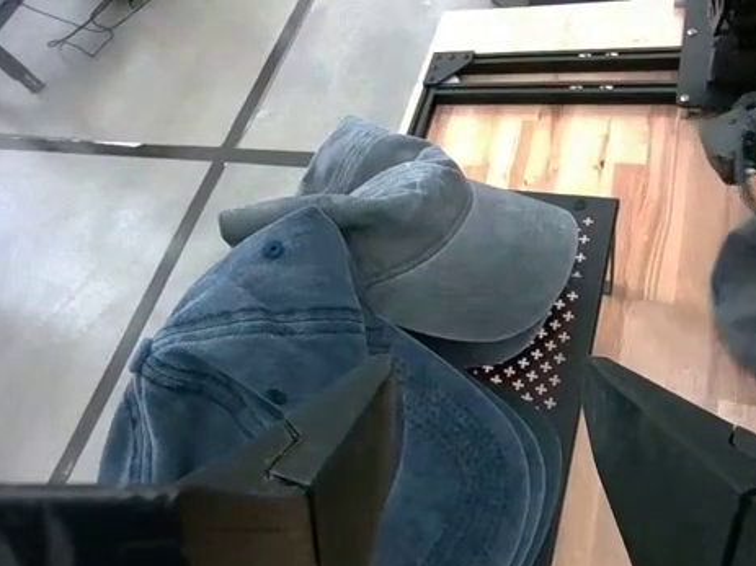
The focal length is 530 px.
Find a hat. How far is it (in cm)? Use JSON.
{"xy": [461, 245], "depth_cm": 31.8}
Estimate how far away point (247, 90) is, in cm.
225.6
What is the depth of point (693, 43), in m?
0.633
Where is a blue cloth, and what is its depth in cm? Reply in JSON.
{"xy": [271, 328], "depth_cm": 22.6}
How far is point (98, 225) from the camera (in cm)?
211.3
